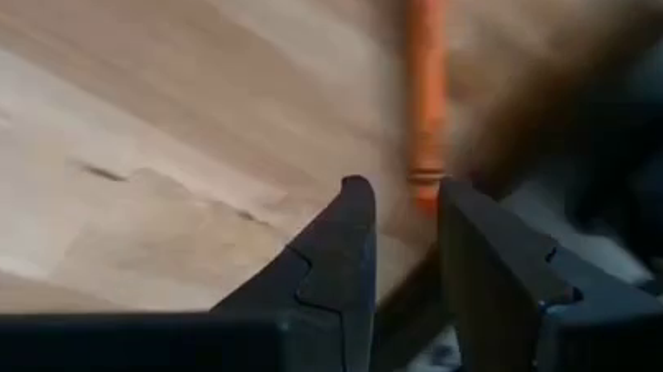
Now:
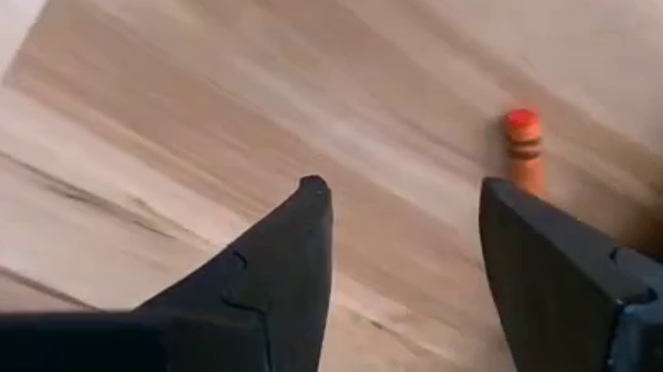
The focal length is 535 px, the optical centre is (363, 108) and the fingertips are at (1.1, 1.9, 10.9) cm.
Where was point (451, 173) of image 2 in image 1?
[334, 13]
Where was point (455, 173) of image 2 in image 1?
[338, 14]
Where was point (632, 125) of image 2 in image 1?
out of view
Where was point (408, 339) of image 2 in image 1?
[283, 232]
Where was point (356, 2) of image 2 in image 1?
out of view
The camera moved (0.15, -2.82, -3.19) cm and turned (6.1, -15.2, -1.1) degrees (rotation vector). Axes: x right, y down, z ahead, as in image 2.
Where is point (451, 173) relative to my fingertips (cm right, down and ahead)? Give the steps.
Match in image 1: (334, 13)
Lens distortion: small
With the camera's turn undone = (334, 13) rotated by (-6.1, 15.2, 1.1) degrees = (479, 71)
Shift in y = 71 - 173 = -102 px
Pixels from centre = 71 - 108 = -37 px
Depth = (focal length * move down - pixels from centre * move ahead) / shift = (535 * (-2.82) - (-37) * (-3.19)) / (-102) = (-1508.7 - 118.03) / (-102) = -1626.73 / (-102) = 15.9 cm
Right of the camera = (x - centre x) * depth / focal length = (451 - 363) * 15.9 / 535 = 2.6 cm
Down from the camera = (y - centre y) * depth / focal length = (173 - 108) * 15.9 / 535 = 1.9 cm
Offset = (right, down, depth) - fingertips = (2.6, 1.9, 15.9) - (1.1, 1.9, 10.9) = (1.5, 0.0, 5.0) cm
Between the fingers? no
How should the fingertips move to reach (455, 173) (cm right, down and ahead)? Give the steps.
Match in image 1: (338, 14)
Lens distortion: small
With the camera's turn undone = (338, 14) rotated by (-6.1, 15.2, 1.1) degrees = (483, 72)
Shift in y = 72 - 173 = -101 px
Pixels from centre = 72 - 108 = -36 px
Depth = (focal length * move down - pixels from centre * move ahead) / shift = (535 * (-2.82) - (-36) * (-3.19)) / (-101) = (-1508.7 - 114.84) / (-101) = -1623.54 / (-101) = 16.1 cm
Right of the camera = (x - centre x) * depth / focal length = (455 - 363) * 16.1 / 535 = 2.8 cm
Down from the camera = (y - centre y) * depth / focal length = (173 - 108) * 16.1 / 535 = 2.0 cm
Offset = (right, down, depth) - fingertips = (2.8, 2.0, 16.1) - (1.1, 1.9, 10.9) = (1.7, 0.1, 5.2) cm
Between the fingers? no
